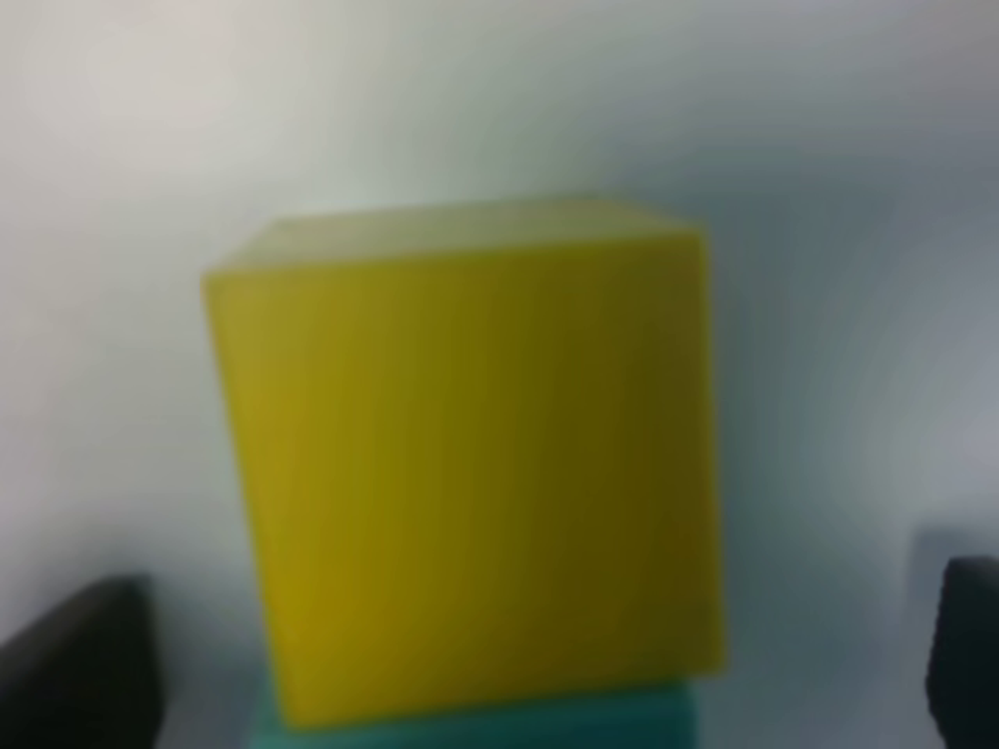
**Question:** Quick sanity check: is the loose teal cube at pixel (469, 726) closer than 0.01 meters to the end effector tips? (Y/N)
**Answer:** N

